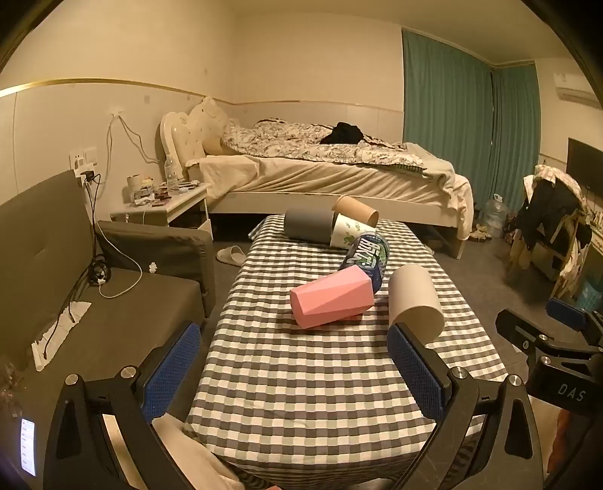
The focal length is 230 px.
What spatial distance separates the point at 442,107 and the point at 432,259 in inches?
118.43

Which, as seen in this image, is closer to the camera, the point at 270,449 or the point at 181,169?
the point at 270,449

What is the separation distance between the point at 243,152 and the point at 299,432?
157.4 cm

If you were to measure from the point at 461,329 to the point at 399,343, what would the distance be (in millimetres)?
266

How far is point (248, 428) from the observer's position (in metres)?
0.168

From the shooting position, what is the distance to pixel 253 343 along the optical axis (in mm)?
260

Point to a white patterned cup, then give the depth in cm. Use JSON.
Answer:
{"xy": [348, 231], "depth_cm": 42.8}

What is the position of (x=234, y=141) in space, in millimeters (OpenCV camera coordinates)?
(-411, -830, 1458)

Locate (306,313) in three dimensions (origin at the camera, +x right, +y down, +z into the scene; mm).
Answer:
(15, 62, 257)

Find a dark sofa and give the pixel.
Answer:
[56,264]

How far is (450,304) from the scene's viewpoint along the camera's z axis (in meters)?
0.310

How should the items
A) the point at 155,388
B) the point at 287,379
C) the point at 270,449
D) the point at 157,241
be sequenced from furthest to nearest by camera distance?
the point at 157,241 → the point at 287,379 → the point at 270,449 → the point at 155,388

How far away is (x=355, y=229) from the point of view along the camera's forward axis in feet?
1.402

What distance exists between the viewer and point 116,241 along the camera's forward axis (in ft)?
2.307

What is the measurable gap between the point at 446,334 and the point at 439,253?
5.065 feet

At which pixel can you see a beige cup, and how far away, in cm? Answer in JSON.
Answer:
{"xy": [414, 297], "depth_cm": 23.5}

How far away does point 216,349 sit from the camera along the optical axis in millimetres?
248

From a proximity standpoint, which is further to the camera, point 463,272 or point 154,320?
point 463,272

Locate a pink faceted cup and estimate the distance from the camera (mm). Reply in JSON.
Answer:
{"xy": [332, 297], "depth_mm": 265}

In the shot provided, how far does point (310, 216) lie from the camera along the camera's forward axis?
0.461 m

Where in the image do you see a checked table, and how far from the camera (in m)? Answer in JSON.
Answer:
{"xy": [320, 377], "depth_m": 0.222}

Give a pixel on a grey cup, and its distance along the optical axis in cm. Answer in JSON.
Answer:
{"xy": [309, 225], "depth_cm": 46.0}

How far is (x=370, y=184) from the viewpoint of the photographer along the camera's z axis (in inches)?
50.05
